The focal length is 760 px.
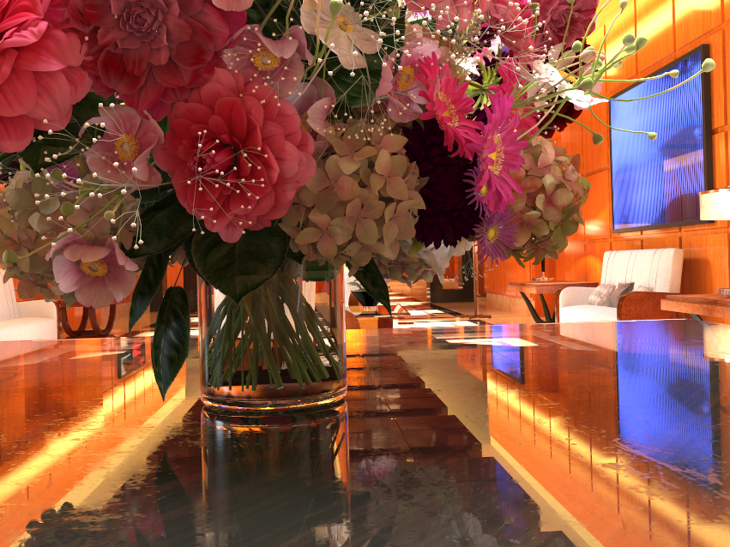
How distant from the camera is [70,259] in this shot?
517mm

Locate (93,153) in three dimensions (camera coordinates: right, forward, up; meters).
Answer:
(-0.19, 0.52, 0.08)

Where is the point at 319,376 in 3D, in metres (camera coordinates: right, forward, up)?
(-0.04, 0.69, -0.09)

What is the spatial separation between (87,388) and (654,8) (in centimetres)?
742

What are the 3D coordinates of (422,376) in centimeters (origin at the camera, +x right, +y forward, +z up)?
(7, 87, -12)

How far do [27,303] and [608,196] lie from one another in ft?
21.5

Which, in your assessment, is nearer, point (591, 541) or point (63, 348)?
point (591, 541)

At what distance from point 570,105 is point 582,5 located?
97 millimetres

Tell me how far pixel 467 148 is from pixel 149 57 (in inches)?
9.3

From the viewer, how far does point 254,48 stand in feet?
1.71

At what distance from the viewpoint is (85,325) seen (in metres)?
10.1

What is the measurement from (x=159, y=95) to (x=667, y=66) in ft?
23.2

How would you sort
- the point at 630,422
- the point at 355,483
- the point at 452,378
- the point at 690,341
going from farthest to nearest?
the point at 690,341 → the point at 452,378 → the point at 630,422 → the point at 355,483

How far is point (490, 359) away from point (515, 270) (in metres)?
11.6

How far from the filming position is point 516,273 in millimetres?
12304

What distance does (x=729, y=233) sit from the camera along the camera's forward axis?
597 centimetres

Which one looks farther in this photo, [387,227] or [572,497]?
[387,227]

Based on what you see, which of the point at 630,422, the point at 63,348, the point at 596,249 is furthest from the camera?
the point at 596,249

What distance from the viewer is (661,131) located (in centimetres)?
692

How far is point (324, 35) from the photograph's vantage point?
49cm

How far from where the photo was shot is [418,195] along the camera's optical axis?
1.85ft

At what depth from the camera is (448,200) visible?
1.99 ft

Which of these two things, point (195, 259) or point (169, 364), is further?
point (169, 364)
